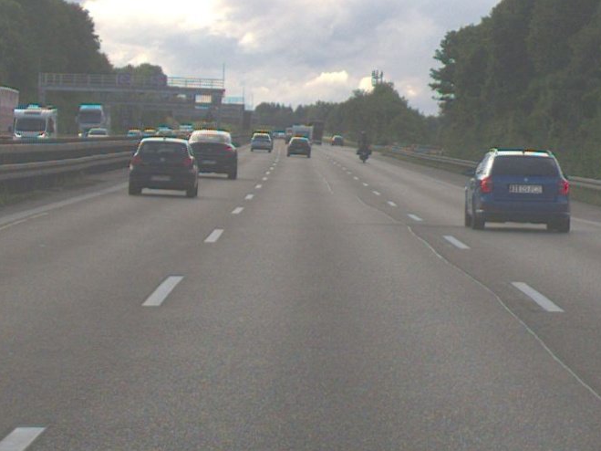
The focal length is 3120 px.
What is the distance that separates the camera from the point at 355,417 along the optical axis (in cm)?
1718

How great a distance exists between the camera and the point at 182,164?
250ft

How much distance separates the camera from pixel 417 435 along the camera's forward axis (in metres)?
16.2

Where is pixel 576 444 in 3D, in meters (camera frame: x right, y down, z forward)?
(1.40, 1.10, 15.84)

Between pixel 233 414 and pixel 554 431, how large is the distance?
191 centimetres

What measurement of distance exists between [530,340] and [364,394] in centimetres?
518

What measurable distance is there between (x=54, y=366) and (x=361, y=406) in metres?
3.09

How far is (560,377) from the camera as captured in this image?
20.1 m

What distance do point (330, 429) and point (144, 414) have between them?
3.79 feet

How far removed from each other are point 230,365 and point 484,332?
4.33 metres

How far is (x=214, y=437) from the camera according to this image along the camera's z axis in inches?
625

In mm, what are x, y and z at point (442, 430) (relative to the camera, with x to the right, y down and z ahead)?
(752, 1074, 16542)

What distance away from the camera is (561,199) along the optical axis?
5338cm

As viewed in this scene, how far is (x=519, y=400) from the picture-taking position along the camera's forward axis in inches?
723

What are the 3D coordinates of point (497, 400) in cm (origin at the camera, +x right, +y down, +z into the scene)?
(115, 102, 1832)

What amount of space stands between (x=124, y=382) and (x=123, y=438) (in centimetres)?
371

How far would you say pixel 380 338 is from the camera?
938 inches

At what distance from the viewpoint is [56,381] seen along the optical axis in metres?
19.4
